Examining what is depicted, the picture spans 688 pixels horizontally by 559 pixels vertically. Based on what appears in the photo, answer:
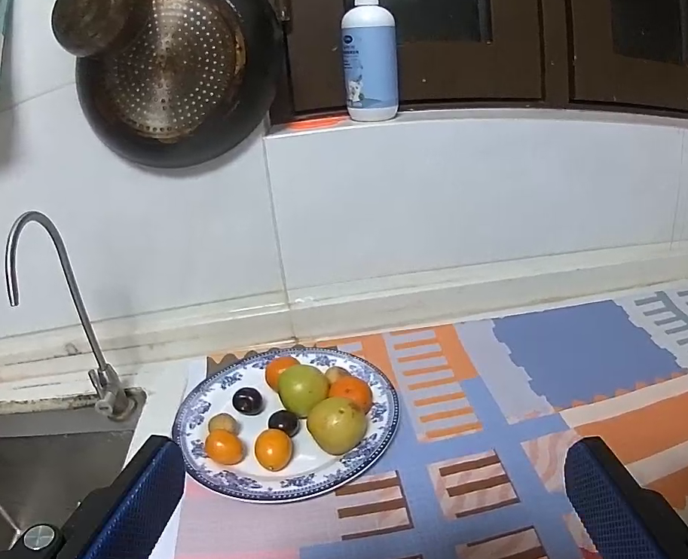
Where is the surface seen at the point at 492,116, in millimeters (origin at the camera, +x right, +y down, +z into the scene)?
(176, -199, 515)

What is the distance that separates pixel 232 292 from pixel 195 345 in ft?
0.274

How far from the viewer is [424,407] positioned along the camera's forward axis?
43.2cm

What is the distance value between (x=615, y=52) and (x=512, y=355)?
471 mm

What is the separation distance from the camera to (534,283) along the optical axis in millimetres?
577

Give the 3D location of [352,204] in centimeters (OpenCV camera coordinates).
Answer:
(0.9, -8.6, 52.6)

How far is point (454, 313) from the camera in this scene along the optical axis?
0.580 m

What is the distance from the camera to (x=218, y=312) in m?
0.558

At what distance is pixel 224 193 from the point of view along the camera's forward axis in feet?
1.653

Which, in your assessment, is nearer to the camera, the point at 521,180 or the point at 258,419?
the point at 258,419

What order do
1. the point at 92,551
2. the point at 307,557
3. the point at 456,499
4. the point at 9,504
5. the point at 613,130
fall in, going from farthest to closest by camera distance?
the point at 613,130, the point at 9,504, the point at 456,499, the point at 307,557, the point at 92,551

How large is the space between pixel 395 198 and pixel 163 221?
0.890 feet

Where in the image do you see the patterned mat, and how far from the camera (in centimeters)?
(456, 551), 28.0 centimeters

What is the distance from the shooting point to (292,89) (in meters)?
0.530

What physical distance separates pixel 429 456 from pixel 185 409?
9.72 inches

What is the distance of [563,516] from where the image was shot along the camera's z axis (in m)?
0.288

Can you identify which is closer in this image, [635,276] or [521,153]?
[521,153]

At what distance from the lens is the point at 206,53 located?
1.305 ft
